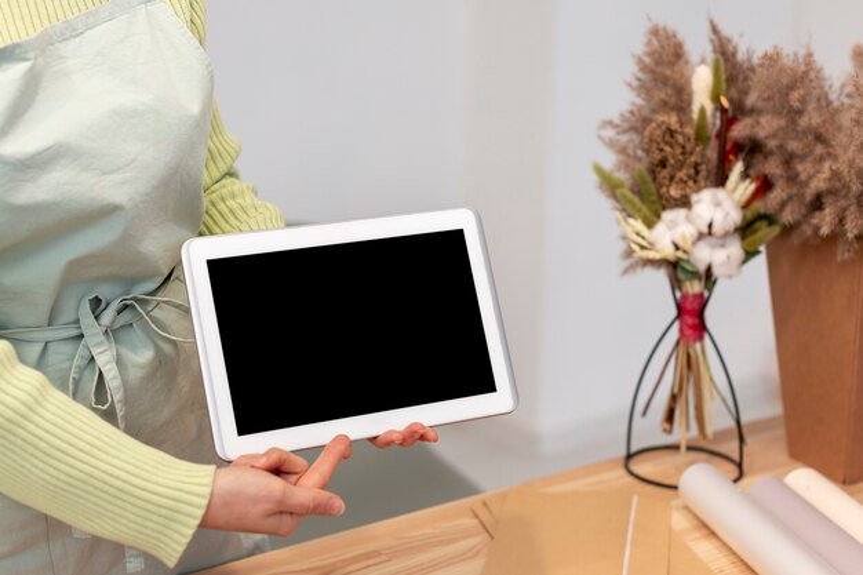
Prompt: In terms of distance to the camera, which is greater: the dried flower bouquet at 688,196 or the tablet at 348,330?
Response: the dried flower bouquet

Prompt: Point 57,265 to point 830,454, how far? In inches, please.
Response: 28.6 inches

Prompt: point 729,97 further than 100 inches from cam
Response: no

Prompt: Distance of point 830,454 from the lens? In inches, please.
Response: 53.2 inches

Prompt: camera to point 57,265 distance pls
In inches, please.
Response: 40.4 inches

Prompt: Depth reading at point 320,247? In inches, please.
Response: 42.7 inches

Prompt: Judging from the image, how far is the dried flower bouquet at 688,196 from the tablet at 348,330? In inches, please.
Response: 14.8 inches

